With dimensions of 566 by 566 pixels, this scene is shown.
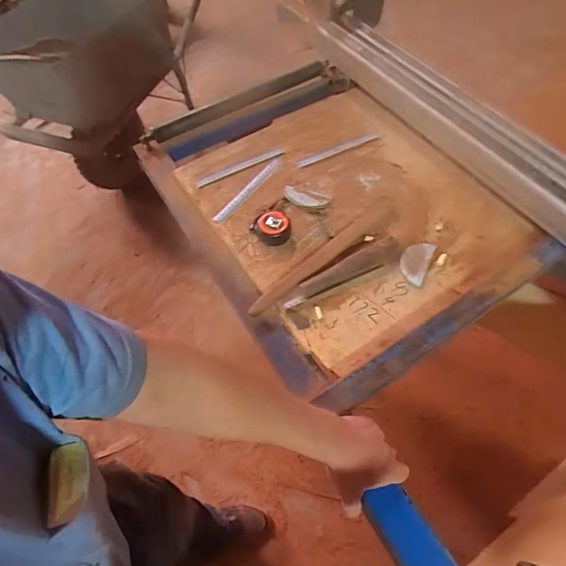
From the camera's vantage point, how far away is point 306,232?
707 mm

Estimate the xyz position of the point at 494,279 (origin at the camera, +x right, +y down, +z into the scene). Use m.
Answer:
(0.342, -0.006, 0.628)

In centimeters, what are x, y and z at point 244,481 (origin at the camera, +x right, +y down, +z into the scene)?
(-12.0, 62.6, 122.0)

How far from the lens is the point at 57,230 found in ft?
6.005

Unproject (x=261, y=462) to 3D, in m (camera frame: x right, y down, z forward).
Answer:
(-0.068, 0.572, 1.238)

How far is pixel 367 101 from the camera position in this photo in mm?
873

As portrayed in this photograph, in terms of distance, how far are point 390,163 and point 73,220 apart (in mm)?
1583

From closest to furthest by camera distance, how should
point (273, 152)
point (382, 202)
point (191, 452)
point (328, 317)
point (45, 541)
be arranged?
1. point (45, 541)
2. point (328, 317)
3. point (382, 202)
4. point (273, 152)
5. point (191, 452)

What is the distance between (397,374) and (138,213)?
1481 mm

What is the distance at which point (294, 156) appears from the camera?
2.660 feet

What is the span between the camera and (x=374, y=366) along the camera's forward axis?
55.4 centimetres

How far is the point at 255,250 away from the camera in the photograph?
695 millimetres

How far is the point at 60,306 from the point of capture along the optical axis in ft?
0.965

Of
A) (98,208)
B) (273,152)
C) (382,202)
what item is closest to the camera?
(382,202)

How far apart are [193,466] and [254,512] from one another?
238 millimetres

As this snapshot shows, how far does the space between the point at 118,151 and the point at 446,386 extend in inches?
64.88

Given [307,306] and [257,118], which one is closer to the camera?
[307,306]

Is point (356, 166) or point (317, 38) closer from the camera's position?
point (356, 166)

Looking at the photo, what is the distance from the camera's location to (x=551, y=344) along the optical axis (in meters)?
1.265

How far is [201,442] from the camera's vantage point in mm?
1251

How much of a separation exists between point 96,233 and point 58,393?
1682 millimetres

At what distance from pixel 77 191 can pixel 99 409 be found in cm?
177.0

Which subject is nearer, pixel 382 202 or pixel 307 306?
pixel 307 306
